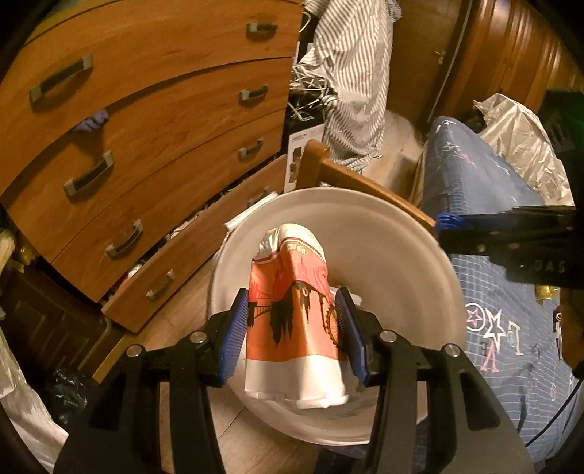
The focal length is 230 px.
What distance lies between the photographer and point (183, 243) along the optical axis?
558 millimetres

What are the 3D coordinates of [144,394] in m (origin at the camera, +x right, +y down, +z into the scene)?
(-0.050, 0.050, 0.049)

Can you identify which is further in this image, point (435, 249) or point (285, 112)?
point (285, 112)

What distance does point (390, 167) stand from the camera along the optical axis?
131.1 centimetres

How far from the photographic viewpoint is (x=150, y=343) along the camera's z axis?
54.8cm

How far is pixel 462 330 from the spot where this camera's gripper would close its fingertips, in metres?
0.166

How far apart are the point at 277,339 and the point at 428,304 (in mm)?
207

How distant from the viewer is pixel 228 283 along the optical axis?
0.564 ft

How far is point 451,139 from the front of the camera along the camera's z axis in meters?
0.585

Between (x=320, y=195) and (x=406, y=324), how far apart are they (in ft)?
0.631

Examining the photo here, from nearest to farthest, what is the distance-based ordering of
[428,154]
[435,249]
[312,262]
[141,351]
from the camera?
1. [141,351]
2. [312,262]
3. [435,249]
4. [428,154]

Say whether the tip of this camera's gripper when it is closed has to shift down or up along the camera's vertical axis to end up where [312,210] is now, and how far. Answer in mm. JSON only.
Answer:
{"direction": "up", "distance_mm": 71}

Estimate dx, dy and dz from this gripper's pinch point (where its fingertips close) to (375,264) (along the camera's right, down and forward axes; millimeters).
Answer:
(106, -7, 150)

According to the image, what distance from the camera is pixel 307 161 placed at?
0.988 ft

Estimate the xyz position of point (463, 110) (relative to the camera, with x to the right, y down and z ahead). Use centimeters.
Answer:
(143.7, -112.9, 125.2)

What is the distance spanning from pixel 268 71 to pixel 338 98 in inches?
16.85

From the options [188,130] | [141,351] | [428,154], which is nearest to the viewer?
[141,351]

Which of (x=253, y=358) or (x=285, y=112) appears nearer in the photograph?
(x=253, y=358)

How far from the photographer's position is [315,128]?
0.819 metres

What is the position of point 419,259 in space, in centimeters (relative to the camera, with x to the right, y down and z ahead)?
(14.2, 1.9, 22.8)

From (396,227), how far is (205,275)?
2.122ft

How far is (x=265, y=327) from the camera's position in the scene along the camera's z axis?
95 mm

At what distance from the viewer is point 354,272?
12.21 inches

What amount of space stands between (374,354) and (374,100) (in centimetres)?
142.8

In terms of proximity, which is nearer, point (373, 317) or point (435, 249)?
point (373, 317)

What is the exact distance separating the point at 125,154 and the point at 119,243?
197mm

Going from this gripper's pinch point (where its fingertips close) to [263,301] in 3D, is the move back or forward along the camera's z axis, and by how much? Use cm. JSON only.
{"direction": "back", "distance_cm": 2.8}
